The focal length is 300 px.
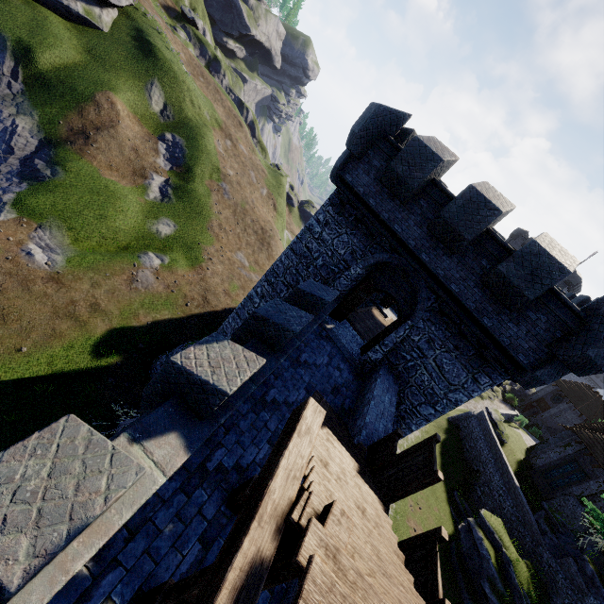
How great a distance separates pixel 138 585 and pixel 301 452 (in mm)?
3702

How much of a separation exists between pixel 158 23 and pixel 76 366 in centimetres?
4739

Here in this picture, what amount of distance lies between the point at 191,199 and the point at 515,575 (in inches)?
1615

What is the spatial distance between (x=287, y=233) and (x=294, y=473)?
52.3m

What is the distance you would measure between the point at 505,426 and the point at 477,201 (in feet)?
129

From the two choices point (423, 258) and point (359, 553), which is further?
point (423, 258)

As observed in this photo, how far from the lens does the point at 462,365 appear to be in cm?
1090

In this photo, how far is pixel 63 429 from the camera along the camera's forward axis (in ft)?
12.1

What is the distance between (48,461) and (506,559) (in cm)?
2983

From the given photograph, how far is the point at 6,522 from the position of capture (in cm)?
278

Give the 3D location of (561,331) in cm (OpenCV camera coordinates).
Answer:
(773, 89, 901)

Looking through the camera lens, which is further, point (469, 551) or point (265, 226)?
point (265, 226)

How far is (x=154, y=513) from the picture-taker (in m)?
5.06

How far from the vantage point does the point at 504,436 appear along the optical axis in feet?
112

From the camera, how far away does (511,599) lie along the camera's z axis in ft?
65.7

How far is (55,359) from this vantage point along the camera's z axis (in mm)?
15883

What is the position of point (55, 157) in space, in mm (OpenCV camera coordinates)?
(-20838, -12232, 25500)

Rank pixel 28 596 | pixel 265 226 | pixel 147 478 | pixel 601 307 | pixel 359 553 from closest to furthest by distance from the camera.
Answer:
pixel 359 553, pixel 28 596, pixel 147 478, pixel 601 307, pixel 265 226

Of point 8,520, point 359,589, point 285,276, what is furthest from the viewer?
point 285,276

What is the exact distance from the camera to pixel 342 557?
2.28 meters

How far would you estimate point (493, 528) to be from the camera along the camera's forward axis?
2300 cm

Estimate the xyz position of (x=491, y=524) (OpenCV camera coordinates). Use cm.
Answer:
(1456, 1710, 2323)

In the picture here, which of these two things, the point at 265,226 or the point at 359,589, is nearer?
the point at 359,589
